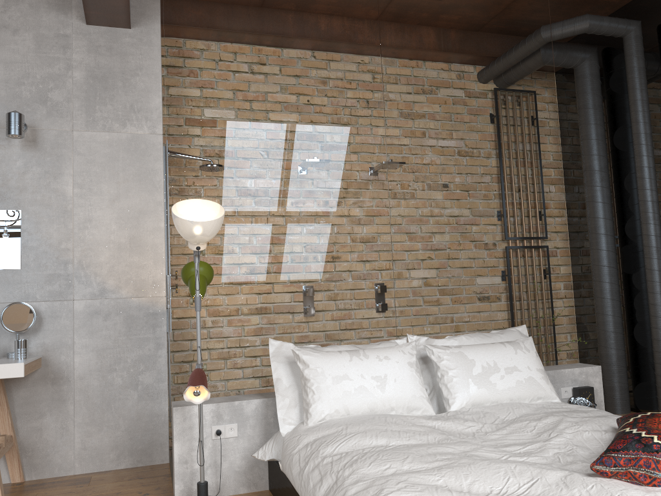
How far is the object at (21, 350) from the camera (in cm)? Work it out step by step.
Edge pixels: (20, 339), (20, 359)
Physical size ≈ 12.2 cm
Size in pixels = 359 - 339 = 20 px
Focal length ≈ 570 px
Distance = focal length · physical size / size in pixels = 570 · 12.2 / 20 = 347.7 cm
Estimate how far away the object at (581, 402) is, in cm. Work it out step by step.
Edge pixels: (567, 400), (596, 404)
Physical size ≈ 17.7 cm
Size in pixels = √((596 - 567)² + (404 - 400)²) = 29 px
Distance = focal length · physical size / size in pixels = 570 · 17.7 / 29 = 347.9 cm
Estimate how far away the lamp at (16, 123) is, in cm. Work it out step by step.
Edge pixels: (16, 111), (16, 138)
Physical size ≈ 17.2 cm
Size in pixels = 138 - 111 = 27 px
Distance = focal length · physical size / size in pixels = 570 · 17.2 / 27 = 363.1 cm
